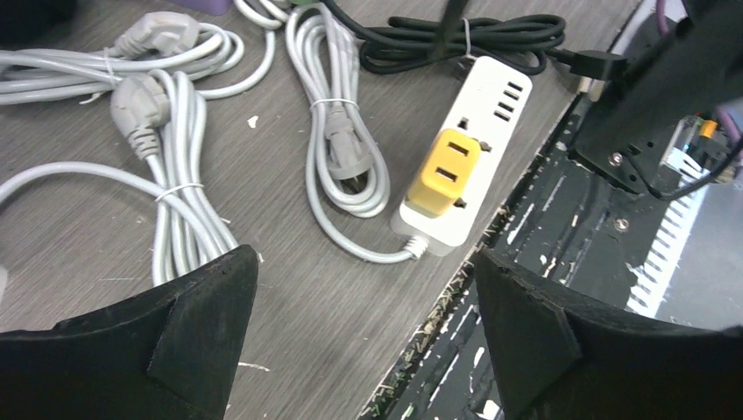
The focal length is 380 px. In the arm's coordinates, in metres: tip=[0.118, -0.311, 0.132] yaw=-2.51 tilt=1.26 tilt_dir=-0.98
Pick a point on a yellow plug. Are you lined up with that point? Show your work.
Yellow plug: at (435, 192)
Going straight down, the gripper lands at: (345, 302)
Gap right in the image ≈ 0.044 m
Gap up in the image ≈ 0.051 m
Image right, in the arm's axes = (cos(yaw), sin(yaw)) = (cos(-2.51), sin(-2.51)) = (-0.807, -0.590)
Image up, in the arm's axes = (-sin(yaw), cos(yaw)) = (0.590, -0.807)
Move = gap right × image right + gap up × image up = 0.044 × (-0.807, -0.590) + 0.051 × (0.590, -0.807) = (-0.005, -0.067) m
New position = tip + move = (0.118, -0.311) + (-0.005, -0.067) = (0.113, -0.378) m
Length of the move = √((-0.005)² + (-0.067)²) = 0.067 m
Lined up (within 0.02 m)? 0.067 ≥ 0.02, so no
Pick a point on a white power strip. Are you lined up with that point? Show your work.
White power strip: at (484, 115)
Going straight down, the gripper lands at: (345, 302)
Gap right in the image ≈ 0.097 m
Gap up in the image ≈ 0.132 m
Image right, in the arm's axes = (cos(yaw), sin(yaw)) = (cos(-2.51), sin(-2.51)) = (-0.807, -0.590)
Image up, in the arm's axes = (-sin(yaw), cos(yaw)) = (0.590, -0.807)
Move = gap right × image right + gap up × image up = 0.097 × (-0.807, -0.590) + 0.132 × (0.590, -0.807) = (0.000, -0.164) m
New position = tip + move = (0.118, -0.311) + (0.000, -0.164) = (0.118, -0.475) m
Length of the move = √(0.000² + (-0.164)²) = 0.164 m
Lined up (within 0.02 m)? 0.164 ≥ 0.02, so no
